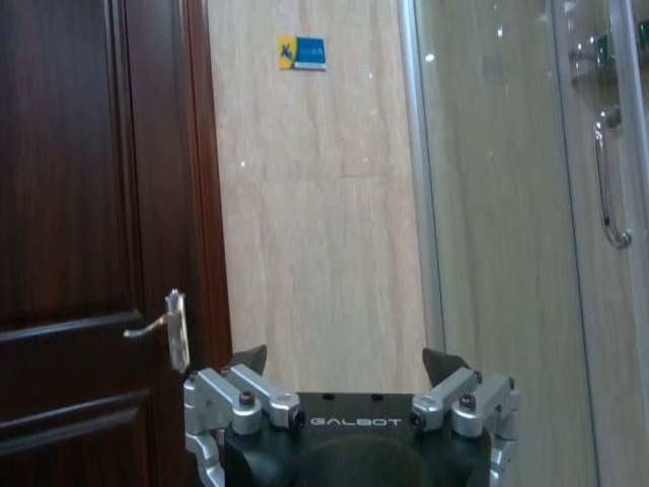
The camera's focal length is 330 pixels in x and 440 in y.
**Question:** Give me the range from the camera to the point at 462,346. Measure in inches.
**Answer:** 31.2

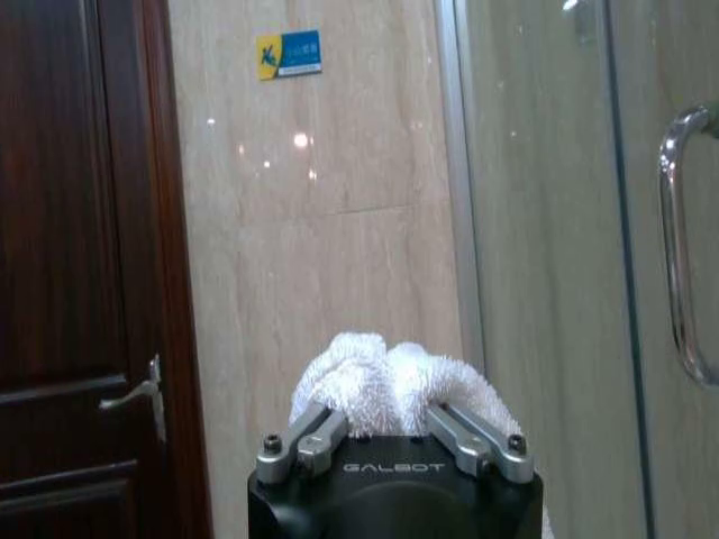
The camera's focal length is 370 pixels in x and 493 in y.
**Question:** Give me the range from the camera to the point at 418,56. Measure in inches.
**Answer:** 27.4

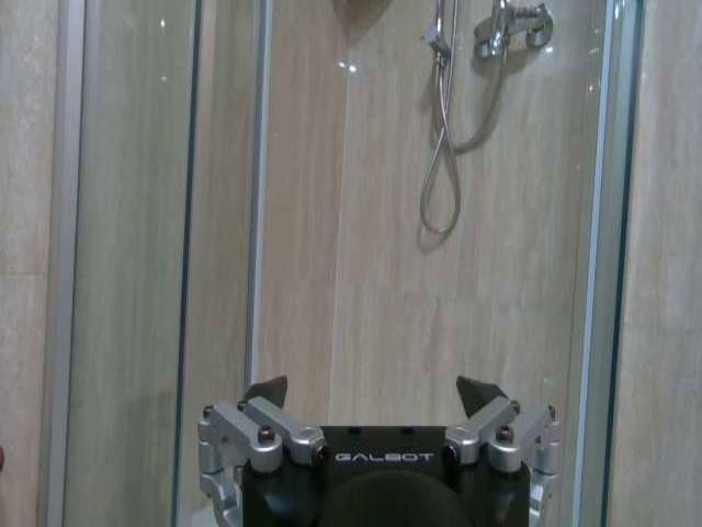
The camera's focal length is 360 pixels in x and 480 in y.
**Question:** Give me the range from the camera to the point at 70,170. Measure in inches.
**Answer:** 24.9

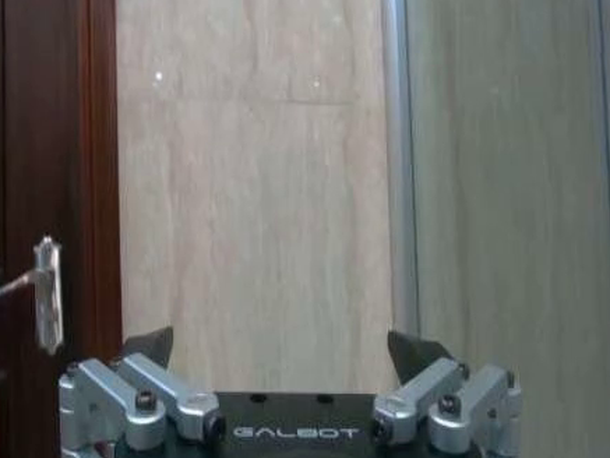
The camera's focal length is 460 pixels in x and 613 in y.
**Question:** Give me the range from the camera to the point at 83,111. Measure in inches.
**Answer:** 26.1

